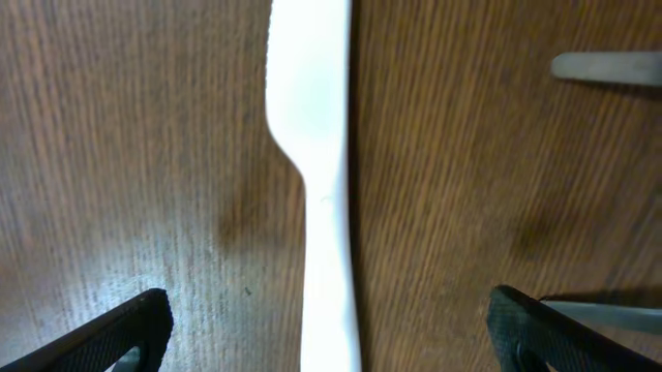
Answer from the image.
### Could you tell me how far to the left or right the slim utensil at (308, 29) is from the fingers?
The left/right gap between the gripper fingers and the slim utensil at (308, 29) measures 0.5 centimeters left.

### Which direction, up or down in its own view, must the hand go to point right at the slim utensil at (308, 29)?
In the camera picture, the jaws need to travel toward the slim utensil at (308, 29) by going up.

